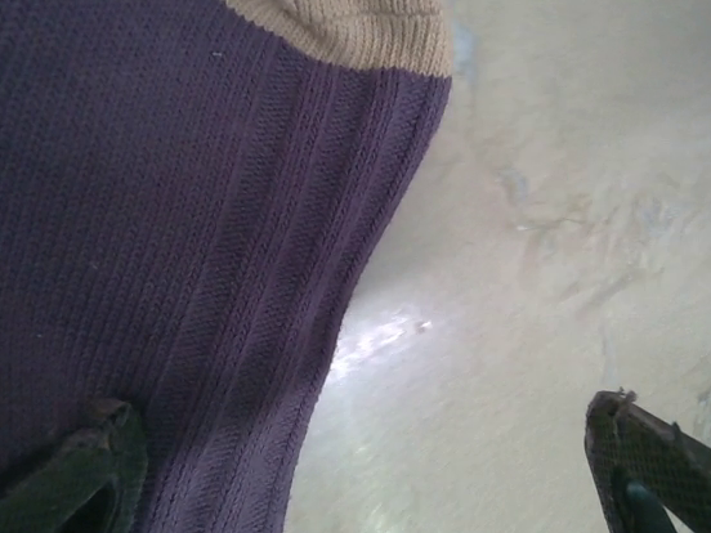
<question>For the log: distance between pixel (487, 261) and pixel (330, 76) (cm)? Just the number.</question>
<answer>7.2</answer>
<question>For this image, determine the depth of pixel (562, 184). I need it in cm. Just the number.</question>
<answer>15.4</answer>
<question>Does the camera see pixel (692, 224) at a greater distance than pixel (26, 523)?</question>
<answer>yes</answer>
<question>What's the distance to pixel (40, 9) from the camera position (cm)? Just the number.</question>
<answer>7.2</answer>
<question>dist pixel (26, 523) to pixel (40, 9) (cm)? Just the number.</question>
<answer>7.1</answer>
